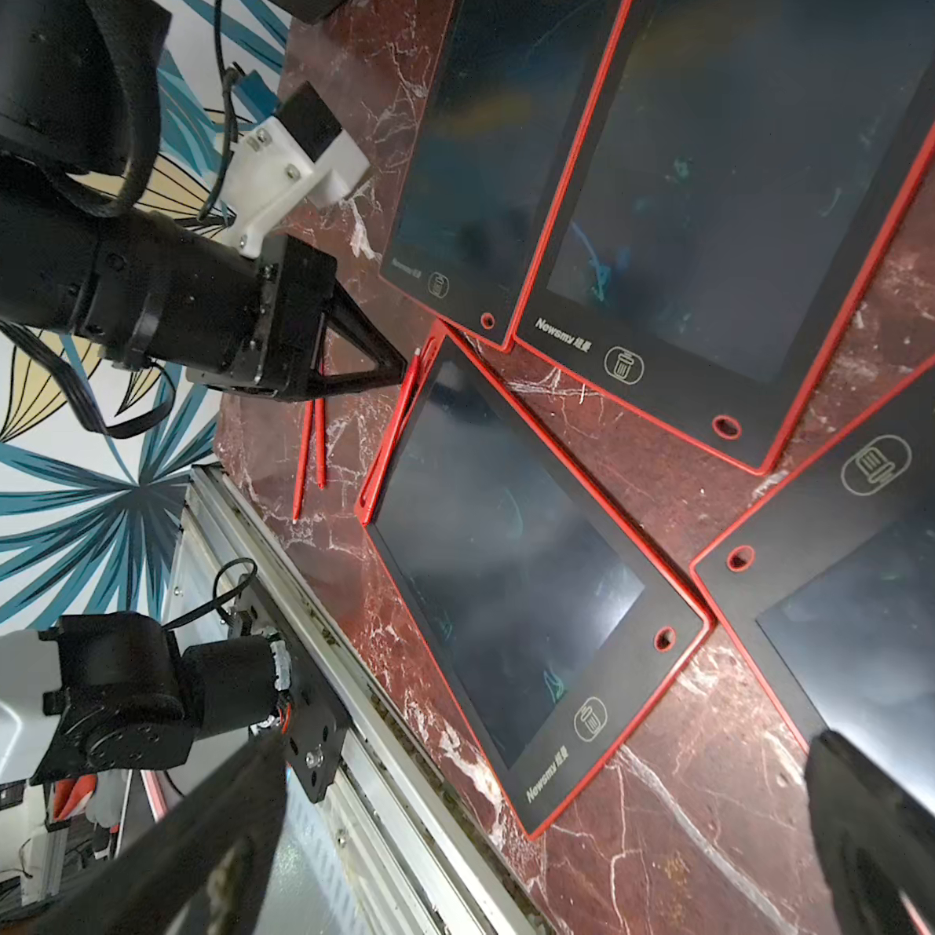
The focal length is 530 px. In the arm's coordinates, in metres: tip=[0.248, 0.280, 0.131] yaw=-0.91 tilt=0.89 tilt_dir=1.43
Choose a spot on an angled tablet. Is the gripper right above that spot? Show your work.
Angled tablet: at (563, 626)
Going straight down, the gripper lands at: (765, 649)
Error right in the image ≈ -0.091 m
Error up in the image ≈ -0.004 m
Image right, in the arm's axes = (cos(yaw), sin(yaw)) = (cos(-0.91), sin(-0.91)) = (0.614, -0.790)
Image up, in the arm's axes = (-sin(yaw), cos(yaw)) = (0.790, 0.614)
Move = error right × image right + error up × image up = -0.091 × (0.614, -0.790) + (-0.004) × (0.790, 0.614) = (-0.059, 0.069) m
New position = tip + move = (0.248, 0.280) + (-0.059, 0.069) = (0.189, 0.349) m
Length of the move = √((-0.059)² + 0.069²) = 0.091 m
Lined up (within 0.02 m)? 0.091 ≥ 0.02, so no
